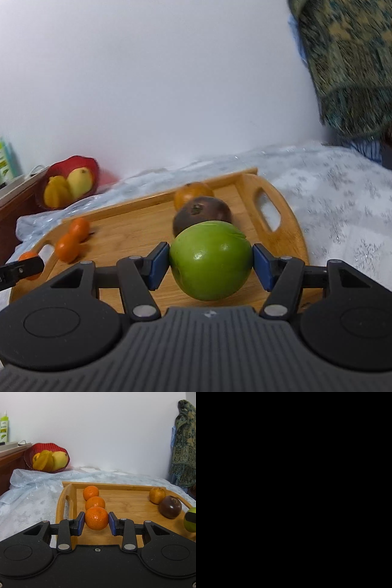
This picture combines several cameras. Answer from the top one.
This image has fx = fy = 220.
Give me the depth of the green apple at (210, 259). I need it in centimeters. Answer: about 11.2 cm
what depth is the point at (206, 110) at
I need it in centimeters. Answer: about 63.3 cm
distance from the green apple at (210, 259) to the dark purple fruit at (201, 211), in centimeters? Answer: about 11.5 cm
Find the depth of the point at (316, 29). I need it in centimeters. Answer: about 45.9 cm
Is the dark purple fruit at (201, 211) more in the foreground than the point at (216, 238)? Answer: no
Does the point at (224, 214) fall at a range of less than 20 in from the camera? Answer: yes
